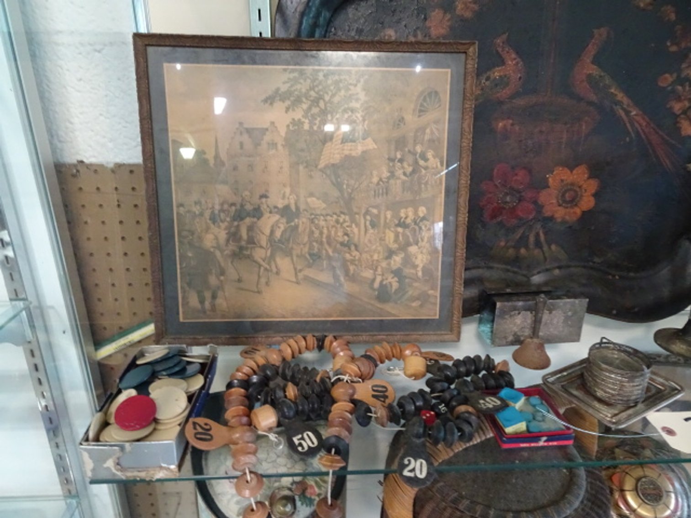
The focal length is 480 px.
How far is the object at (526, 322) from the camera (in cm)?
70.0
